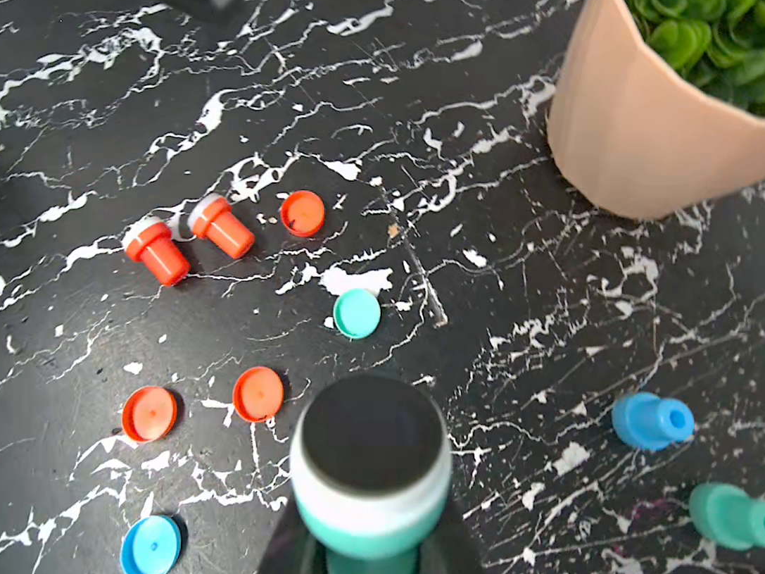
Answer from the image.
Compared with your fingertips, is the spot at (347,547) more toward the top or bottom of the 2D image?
bottom
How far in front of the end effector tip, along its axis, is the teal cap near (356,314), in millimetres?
about 156 millimetres
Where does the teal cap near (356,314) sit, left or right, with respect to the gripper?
left
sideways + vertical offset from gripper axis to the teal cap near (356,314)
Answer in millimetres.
14 millimetres to the left and 77 millimetres down
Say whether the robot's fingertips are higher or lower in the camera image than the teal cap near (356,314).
lower
